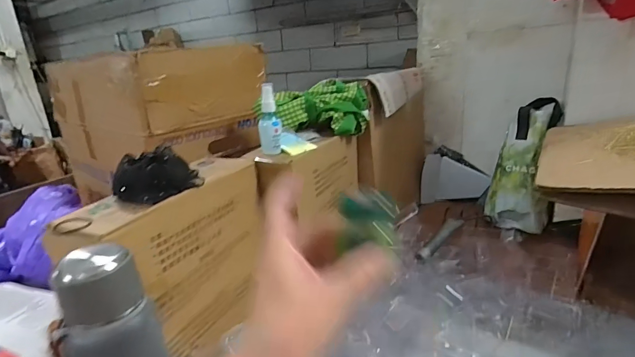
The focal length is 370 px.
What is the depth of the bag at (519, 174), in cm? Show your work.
Edges: (539, 97), (520, 231)
True size ≈ 31.7 cm
Apparent size = sqrt((539 - 520)^2 + (231 - 97)^2) = 135 px
Depth = focal length * true size / apparent size = 370 * 31.7 / 135 = 86.9 cm
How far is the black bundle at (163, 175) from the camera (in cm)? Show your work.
Edges: (112, 194), (199, 172)
True size ≈ 12.0 cm
Apparent size = sqrt((199 - 112)^2 + (194 - 172)^2) = 90 px
Depth = focal length * true size / apparent size = 370 * 12.0 / 90 = 49.3 cm
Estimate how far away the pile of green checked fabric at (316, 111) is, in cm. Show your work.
Edges: (275, 106), (369, 106)
True size ≈ 19.5 cm
Apparent size = 369 - 275 = 94 px
Depth = focal length * true size / apparent size = 370 * 19.5 / 94 = 76.8 cm
